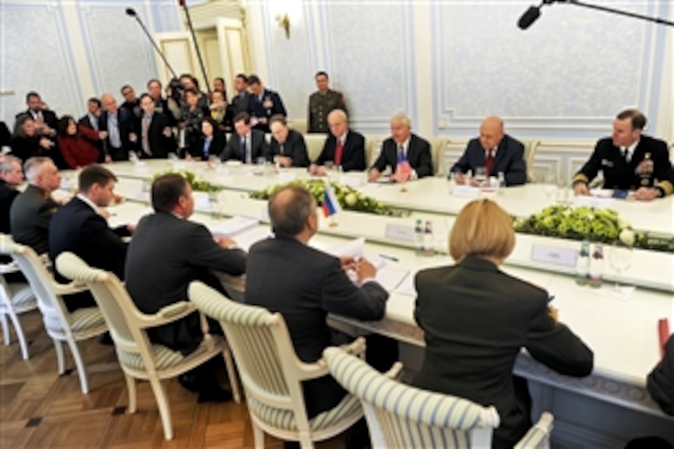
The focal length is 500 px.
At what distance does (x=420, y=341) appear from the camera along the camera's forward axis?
5.43 feet

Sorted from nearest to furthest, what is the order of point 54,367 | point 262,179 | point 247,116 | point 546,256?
point 546,256 → point 54,367 → point 262,179 → point 247,116

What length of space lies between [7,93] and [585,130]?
24.8 ft

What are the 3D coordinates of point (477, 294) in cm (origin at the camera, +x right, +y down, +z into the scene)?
(35, 17, 124)

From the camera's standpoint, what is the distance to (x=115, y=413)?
8.21 ft

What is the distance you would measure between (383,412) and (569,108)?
4.14 meters

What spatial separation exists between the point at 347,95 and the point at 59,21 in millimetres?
4776

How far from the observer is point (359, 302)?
1614 mm

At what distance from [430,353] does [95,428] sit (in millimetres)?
1877

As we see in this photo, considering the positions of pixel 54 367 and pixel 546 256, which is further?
pixel 54 367

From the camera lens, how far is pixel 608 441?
1825 millimetres

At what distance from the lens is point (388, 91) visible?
5.67 m

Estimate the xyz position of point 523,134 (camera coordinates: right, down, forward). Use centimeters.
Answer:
(180, -87, 483)

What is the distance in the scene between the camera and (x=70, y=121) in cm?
616

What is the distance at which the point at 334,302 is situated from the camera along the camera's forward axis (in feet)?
5.23

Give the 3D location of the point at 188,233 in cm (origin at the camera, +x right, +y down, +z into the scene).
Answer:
(-62, 4, 209)

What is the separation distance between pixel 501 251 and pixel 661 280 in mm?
750

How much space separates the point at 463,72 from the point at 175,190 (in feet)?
12.3

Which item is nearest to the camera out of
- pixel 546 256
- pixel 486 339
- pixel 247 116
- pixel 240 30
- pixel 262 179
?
pixel 486 339

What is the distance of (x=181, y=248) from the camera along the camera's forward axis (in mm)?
2080

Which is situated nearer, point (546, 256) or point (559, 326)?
point (559, 326)

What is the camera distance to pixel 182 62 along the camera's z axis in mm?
7961

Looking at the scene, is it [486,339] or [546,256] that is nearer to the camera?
[486,339]
